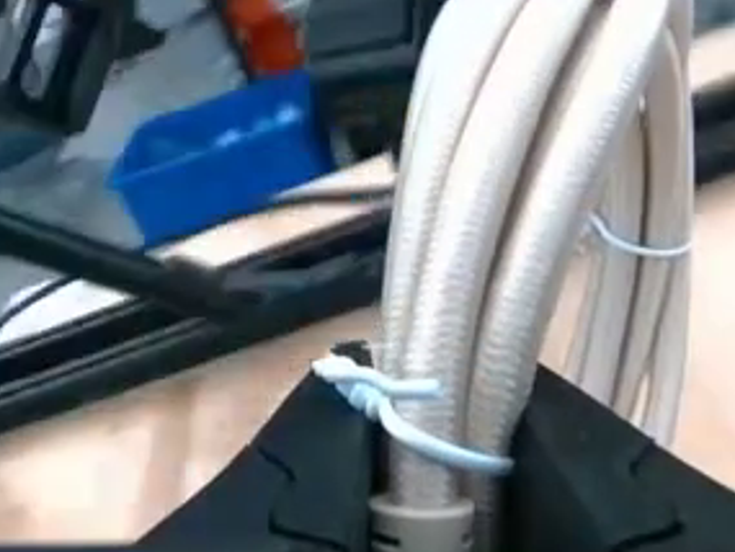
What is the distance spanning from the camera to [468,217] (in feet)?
0.264

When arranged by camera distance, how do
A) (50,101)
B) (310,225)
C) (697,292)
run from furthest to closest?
(310,225), (697,292), (50,101)

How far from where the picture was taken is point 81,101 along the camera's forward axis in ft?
0.622

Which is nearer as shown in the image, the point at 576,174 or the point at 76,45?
the point at 576,174

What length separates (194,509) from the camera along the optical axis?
0.064m

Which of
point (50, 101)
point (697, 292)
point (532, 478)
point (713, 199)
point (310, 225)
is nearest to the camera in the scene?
point (532, 478)

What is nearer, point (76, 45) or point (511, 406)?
point (511, 406)

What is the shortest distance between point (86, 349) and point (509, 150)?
1.623 feet

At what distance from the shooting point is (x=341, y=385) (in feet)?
0.288

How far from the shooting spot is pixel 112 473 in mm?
450

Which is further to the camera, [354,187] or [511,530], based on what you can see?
[354,187]

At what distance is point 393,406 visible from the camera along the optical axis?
8.2 cm

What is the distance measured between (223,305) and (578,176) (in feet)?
1.336

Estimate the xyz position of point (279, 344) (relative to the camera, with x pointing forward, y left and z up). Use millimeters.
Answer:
(490, 52, -39)

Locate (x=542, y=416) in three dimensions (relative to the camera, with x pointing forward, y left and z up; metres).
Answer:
(0.081, -0.017, -0.013)

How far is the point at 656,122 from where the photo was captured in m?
0.110

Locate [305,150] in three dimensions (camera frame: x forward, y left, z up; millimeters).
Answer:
(1988, 151, 303)

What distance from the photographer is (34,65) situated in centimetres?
18.3

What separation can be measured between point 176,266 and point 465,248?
1.346ft

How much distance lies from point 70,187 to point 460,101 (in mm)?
3481

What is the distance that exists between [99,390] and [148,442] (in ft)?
0.221

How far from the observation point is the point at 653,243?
123mm
